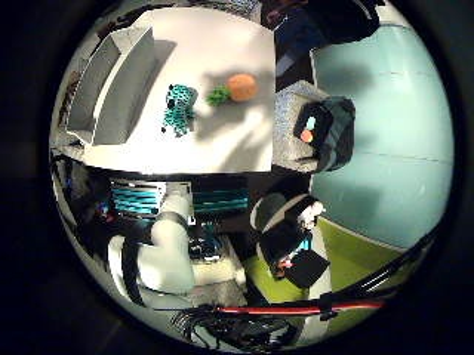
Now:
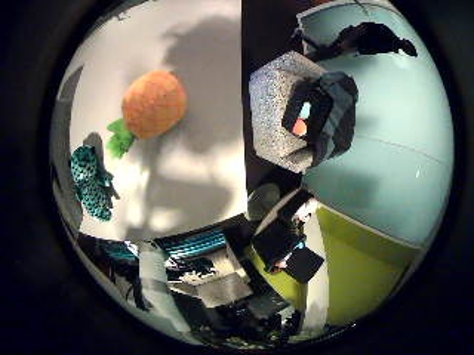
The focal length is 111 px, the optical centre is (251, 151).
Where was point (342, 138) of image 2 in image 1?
[343, 148]
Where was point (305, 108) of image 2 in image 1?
[310, 122]
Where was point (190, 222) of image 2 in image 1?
[234, 164]
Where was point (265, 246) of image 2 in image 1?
[271, 244]
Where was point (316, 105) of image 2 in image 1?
[319, 120]
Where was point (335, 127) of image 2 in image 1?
[336, 140]
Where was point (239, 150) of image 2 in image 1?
[271, 125]
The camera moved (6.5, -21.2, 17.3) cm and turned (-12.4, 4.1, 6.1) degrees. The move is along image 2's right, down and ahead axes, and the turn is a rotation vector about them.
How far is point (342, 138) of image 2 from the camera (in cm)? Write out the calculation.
In image 1: (343, 148)
Lens distortion: too large to triangulate
Depth by eye ≈ 81.2 cm
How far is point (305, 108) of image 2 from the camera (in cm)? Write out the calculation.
In image 1: (310, 122)
Lens distortion: too large to triangulate
Depth by eye ≈ 65.2 cm
